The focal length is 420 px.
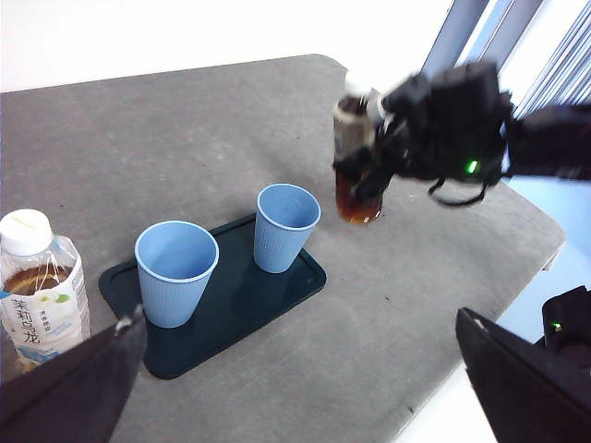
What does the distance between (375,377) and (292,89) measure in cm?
71.5

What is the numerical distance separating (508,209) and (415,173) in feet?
1.735

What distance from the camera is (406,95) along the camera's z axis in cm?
41.1

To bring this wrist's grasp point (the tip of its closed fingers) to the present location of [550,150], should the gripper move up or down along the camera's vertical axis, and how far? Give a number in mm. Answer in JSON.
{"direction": "up", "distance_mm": 96}

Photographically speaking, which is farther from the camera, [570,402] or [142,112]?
[142,112]

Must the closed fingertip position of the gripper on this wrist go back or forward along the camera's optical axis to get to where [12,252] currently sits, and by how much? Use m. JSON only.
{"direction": "forward", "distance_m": 0.168}

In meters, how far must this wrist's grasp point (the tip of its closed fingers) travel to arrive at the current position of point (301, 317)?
0.449

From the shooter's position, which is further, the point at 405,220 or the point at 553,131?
the point at 405,220

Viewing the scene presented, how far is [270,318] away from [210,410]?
0.133m

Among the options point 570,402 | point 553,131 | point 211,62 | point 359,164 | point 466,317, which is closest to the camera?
point 570,402

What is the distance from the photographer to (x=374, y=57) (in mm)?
1462

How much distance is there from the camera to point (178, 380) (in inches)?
18.15

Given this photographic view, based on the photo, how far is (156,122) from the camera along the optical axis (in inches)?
30.19

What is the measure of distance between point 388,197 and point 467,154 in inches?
15.30

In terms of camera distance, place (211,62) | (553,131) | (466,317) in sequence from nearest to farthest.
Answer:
1. (466,317)
2. (553,131)
3. (211,62)

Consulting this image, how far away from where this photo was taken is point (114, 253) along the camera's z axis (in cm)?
55.1

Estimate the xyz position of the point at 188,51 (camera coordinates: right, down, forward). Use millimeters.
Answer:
(-244, -367, 903)

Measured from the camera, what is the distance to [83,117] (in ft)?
2.359

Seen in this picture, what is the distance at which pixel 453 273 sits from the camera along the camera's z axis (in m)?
0.708

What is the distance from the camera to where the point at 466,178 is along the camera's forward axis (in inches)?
17.26

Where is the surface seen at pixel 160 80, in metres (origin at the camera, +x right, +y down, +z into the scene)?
(-0.293, -0.292, 0.868)

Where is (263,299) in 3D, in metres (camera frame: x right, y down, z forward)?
(-0.052, 0.104, 0.561)

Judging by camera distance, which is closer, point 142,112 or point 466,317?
point 466,317

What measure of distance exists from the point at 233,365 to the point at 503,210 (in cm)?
67.1

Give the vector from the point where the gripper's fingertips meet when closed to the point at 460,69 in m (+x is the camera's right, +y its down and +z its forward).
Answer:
(0.145, -0.172, 0.268)

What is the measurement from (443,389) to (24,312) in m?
0.483

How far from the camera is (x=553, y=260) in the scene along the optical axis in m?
0.855
